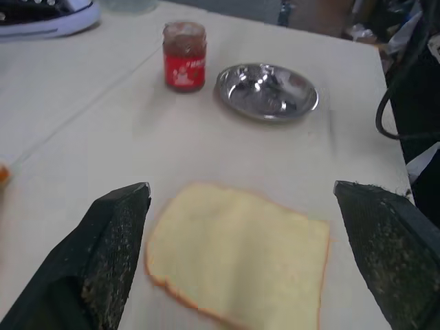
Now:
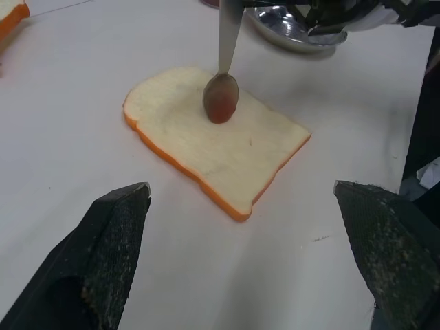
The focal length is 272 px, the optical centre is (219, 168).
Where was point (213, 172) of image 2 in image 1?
[263, 319]
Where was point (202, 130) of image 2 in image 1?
[231, 264]
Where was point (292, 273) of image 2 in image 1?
out of view
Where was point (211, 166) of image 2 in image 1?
[257, 310]
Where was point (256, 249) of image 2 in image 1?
out of view
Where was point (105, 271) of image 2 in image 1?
on the gripper
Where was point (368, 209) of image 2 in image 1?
on the gripper
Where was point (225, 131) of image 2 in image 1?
[254, 257]
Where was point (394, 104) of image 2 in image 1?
[382, 151]
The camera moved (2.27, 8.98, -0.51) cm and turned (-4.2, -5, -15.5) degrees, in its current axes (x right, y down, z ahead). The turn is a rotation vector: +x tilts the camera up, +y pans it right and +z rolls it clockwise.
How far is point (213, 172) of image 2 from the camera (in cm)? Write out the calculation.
In image 1: (263, 319)
Lens distortion: small
Corrected for the turn = (263, 319) rotated by (4.2, 5, 15.5) degrees = (247, 305)
Parallax in y = 305 - 172 = 133 px
Pixels from centre = 305 - 168 = 137 px
Depth = (focal length * move down - pixels from centre * move ahead) / parallax = (272 * 8.98 - 137 * (-0.51)) / 133 = (2442.56 - (-69.87)) / 133 = 2512.43 / 133 = 18.9 cm
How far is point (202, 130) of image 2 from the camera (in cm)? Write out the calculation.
In image 1: (231, 264)
Lens distortion: small
Corrected for the turn = (231, 264) rotated by (4.2, 5, 15.5) degrees = (231, 245)
Parallax in y = 245 - 130 = 115 px
Pixels from centre = 245 - 168 = 77 px
Depth = (focal length * move down - pixels from centre * move ahead) / parallax = (272 * 8.98 - 77 * (-0.51)) / 115 = (2442.56 - (-39.27)) / 115 = 2481.83 / 115 = 21.6 cm
